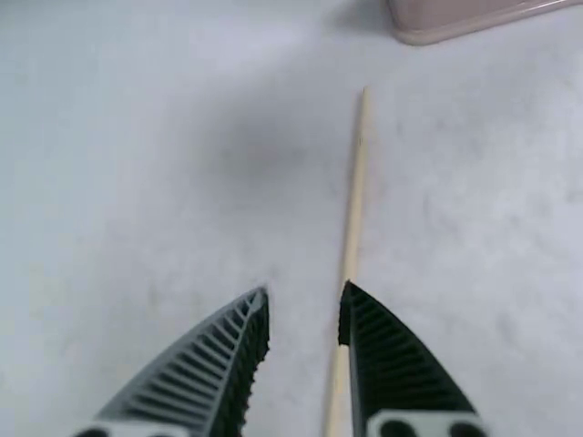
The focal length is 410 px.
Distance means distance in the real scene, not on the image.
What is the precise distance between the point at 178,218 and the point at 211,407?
0.128 m

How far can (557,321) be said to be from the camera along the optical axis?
6.15 inches

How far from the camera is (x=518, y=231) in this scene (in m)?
0.168

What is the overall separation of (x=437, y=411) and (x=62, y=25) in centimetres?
29.5

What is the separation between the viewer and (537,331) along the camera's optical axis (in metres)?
0.157

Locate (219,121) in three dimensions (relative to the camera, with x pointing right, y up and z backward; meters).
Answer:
(-0.033, 0.047, -0.213)

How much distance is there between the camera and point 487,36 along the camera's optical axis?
195mm

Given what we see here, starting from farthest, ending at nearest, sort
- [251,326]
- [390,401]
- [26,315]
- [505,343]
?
1. [26,315]
2. [505,343]
3. [251,326]
4. [390,401]

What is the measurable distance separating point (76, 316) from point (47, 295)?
0.021 metres

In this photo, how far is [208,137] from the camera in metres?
0.212

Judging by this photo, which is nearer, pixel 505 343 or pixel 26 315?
pixel 505 343

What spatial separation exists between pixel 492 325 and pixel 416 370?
0.277 ft

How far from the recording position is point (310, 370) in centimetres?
16.8

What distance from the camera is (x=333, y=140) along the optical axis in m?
0.196

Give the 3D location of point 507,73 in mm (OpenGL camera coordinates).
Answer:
(102, 63, -188)

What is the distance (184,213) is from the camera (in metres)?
0.202

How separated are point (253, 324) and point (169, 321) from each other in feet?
0.279

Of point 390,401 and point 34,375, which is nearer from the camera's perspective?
point 390,401

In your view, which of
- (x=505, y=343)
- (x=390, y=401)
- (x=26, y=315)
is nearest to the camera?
(x=390, y=401)

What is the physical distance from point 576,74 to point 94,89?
0.245m

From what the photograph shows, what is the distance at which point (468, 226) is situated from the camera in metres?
0.172

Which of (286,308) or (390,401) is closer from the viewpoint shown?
(390,401)

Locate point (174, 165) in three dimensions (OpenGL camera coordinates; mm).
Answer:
(-55, 25, -212)
